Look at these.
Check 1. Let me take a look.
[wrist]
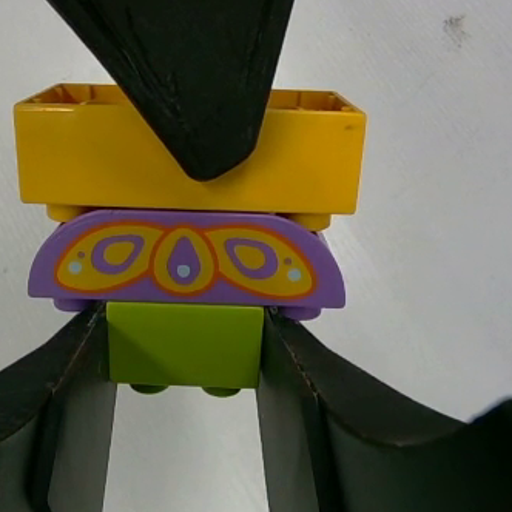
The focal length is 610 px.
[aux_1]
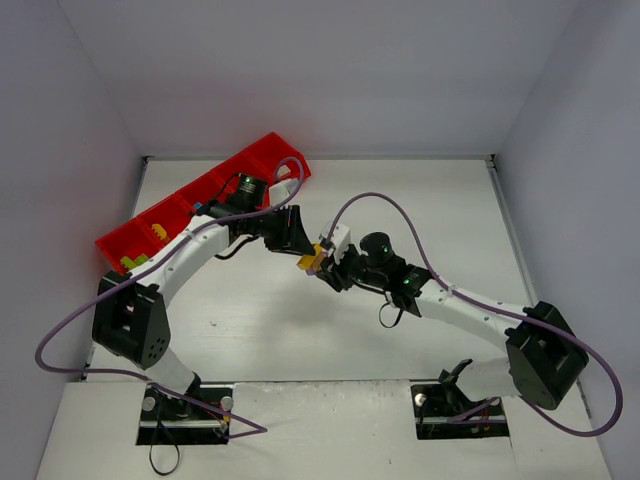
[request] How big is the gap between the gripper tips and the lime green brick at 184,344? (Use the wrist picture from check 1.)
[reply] 25 millimetres.
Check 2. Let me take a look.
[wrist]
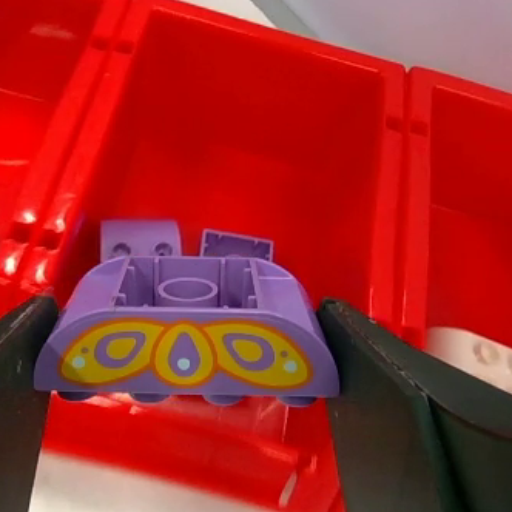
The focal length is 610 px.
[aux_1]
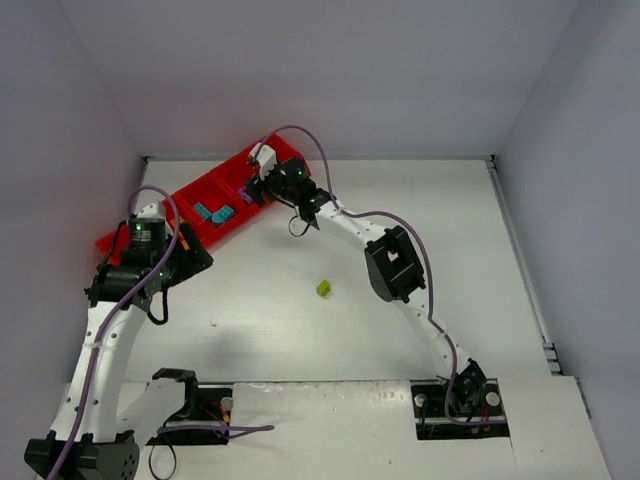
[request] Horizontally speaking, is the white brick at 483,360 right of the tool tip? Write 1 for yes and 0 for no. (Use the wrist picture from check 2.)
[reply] 1
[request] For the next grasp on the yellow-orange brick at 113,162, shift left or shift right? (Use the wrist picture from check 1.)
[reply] Left.
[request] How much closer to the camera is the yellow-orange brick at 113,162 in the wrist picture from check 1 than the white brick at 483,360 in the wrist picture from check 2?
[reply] 147 millimetres.
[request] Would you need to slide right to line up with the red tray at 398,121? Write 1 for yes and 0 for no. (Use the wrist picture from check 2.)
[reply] 1
